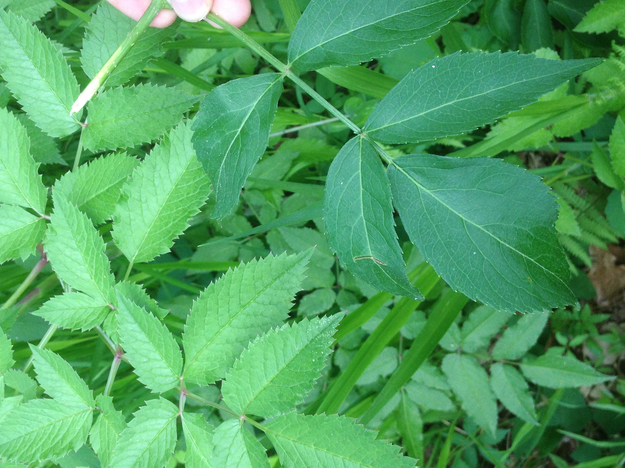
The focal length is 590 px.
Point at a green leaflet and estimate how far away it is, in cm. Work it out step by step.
Position in the image: (465, 93)
Edge pixels: (365, 125), (596, 59)
Size in pixels = √((596 - 365)² + (125 - 59)²) = 240 px
Physical size ≈ 9.6 cm
Distance from the camera = focal length × physical size / size in pixels = 590 × 9.6 / 240 = 23.6 cm
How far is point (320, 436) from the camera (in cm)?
24.1
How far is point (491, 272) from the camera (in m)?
0.228
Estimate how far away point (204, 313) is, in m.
0.259
